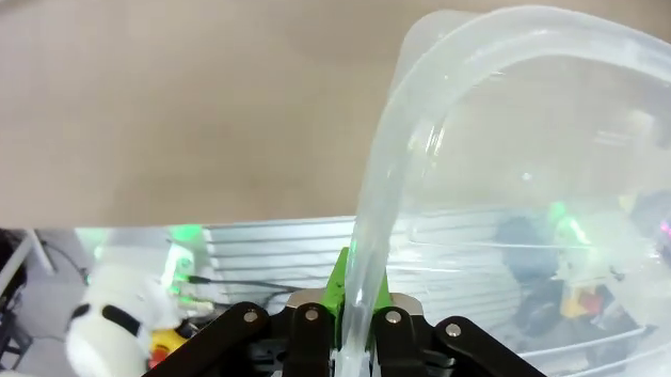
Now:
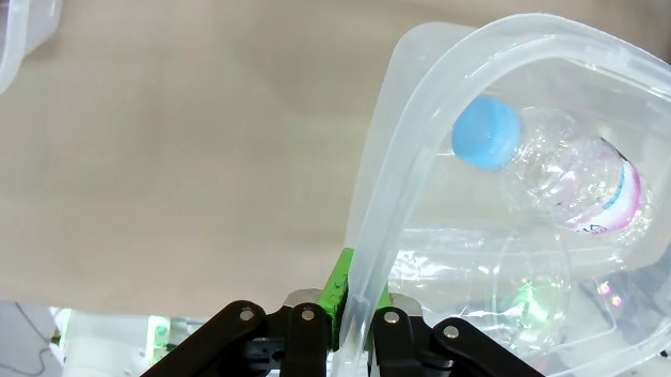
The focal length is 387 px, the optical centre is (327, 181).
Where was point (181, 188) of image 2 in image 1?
[131, 81]
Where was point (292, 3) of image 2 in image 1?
out of view
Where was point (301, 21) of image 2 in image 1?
out of view
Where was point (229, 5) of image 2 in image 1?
out of view
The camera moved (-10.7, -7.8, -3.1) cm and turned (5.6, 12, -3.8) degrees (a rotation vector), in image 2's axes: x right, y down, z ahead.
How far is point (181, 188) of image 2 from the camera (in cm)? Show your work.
Match in image 1: (131, 81)
Lens distortion: too large to triangulate
Estimated depth ≈ 29.6 cm
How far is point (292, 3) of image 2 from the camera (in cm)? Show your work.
Match in image 1: out of view, so can't triangulate
Estimated depth ≈ 25.9 cm
